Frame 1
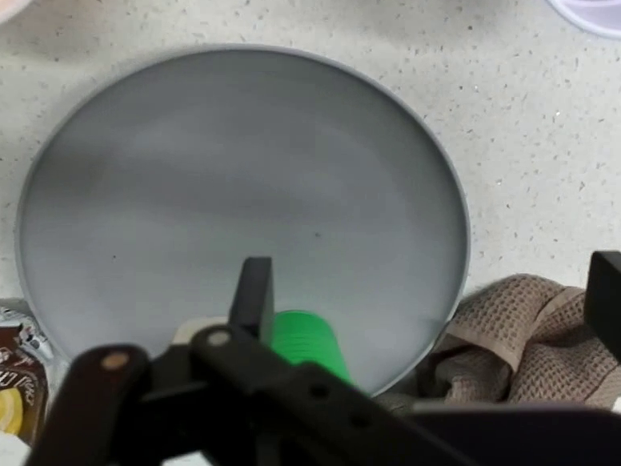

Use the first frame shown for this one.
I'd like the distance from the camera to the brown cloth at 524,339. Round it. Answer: 36 cm, roughly.
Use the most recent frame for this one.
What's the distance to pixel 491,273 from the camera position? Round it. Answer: Roughly 38 cm from the viewpoint.
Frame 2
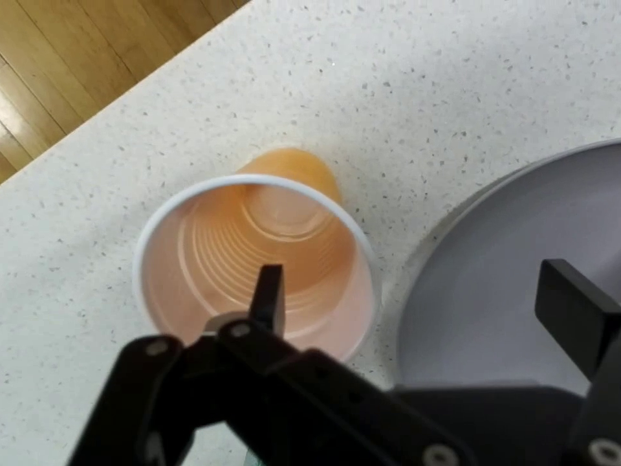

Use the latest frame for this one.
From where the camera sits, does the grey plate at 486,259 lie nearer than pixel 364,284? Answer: No
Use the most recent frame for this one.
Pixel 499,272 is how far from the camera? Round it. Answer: Approximately 29 cm.
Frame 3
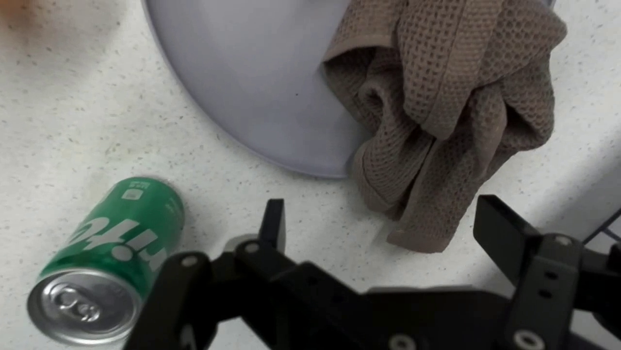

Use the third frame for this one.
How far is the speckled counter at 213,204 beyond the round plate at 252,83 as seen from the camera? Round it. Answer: Around 4 cm deeper.
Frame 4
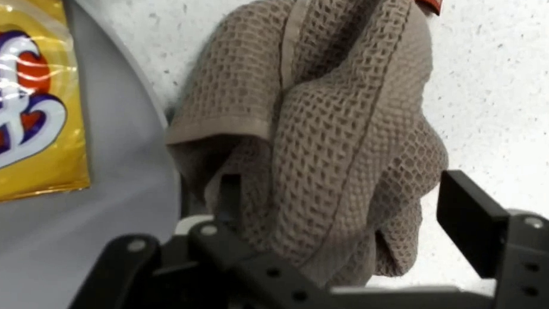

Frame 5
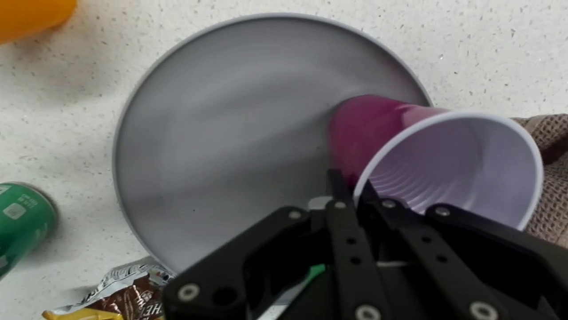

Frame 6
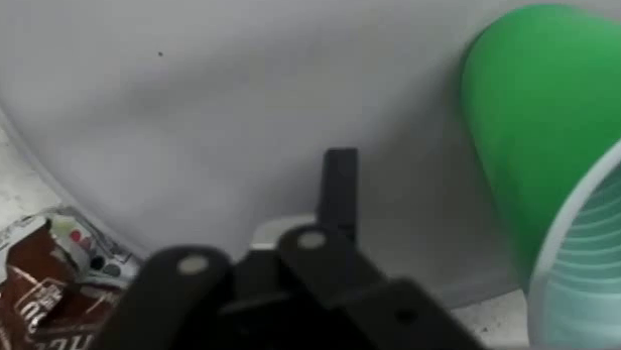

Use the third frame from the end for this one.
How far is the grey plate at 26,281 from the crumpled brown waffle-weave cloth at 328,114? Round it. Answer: About 17 cm, straight-line.
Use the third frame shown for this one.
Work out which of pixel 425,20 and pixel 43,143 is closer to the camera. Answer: It's pixel 425,20.
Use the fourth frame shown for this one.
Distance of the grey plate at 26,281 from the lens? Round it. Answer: 21 cm, roughly.
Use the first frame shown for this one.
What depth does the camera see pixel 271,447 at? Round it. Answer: It's 10 cm away.
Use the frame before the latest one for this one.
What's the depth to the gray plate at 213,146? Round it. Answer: About 26 cm from the camera.
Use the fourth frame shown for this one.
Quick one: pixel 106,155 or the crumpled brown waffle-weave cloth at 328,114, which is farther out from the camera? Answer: It would be pixel 106,155.
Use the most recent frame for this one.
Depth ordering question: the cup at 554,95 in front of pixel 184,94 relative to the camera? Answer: Yes
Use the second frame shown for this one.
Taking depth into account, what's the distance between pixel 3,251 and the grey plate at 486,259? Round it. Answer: It comes to 31 cm.
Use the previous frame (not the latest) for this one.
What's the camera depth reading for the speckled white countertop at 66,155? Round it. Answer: Close to 26 cm.
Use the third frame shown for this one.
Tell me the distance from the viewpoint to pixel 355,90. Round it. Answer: That's 26 cm.
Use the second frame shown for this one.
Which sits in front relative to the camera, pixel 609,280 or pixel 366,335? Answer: Should be pixel 366,335.
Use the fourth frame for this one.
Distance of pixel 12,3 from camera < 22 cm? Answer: Yes
